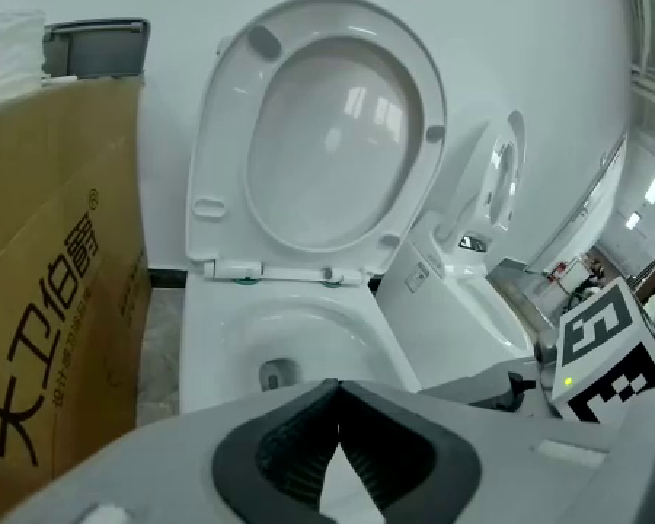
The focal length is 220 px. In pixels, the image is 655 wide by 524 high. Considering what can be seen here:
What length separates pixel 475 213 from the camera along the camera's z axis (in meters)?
0.57

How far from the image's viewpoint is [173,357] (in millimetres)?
529

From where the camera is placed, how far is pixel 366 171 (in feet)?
1.03

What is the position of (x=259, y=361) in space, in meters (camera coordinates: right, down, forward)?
(-0.141, 0.204, 0.415)

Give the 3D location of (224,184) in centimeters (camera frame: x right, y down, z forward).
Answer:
(-12.1, -9.3, 24.2)

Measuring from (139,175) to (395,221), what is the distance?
1.994ft

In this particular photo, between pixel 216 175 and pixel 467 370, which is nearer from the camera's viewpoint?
pixel 216 175

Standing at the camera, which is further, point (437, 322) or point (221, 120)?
point (437, 322)

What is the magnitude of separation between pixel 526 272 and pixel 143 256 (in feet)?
10.77

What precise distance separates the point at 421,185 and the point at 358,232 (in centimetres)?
13.3

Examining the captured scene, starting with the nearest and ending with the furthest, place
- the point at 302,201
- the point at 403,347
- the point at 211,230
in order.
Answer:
the point at 211,230, the point at 302,201, the point at 403,347

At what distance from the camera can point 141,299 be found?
54.1 cm

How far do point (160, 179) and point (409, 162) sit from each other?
573 millimetres

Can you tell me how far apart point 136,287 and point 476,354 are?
101.2 cm

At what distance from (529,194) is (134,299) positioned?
1931mm

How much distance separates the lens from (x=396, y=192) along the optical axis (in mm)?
341

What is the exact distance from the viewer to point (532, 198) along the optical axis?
109.3 centimetres

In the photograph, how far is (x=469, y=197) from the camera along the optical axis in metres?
0.58

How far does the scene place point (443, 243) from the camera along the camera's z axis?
2.190 ft

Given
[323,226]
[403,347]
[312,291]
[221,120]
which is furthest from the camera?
[403,347]

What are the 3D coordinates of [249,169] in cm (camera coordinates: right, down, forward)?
(-9.4, -11.2, 24.9)

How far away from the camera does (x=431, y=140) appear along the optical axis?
300 millimetres

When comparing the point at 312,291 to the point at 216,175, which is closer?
the point at 216,175
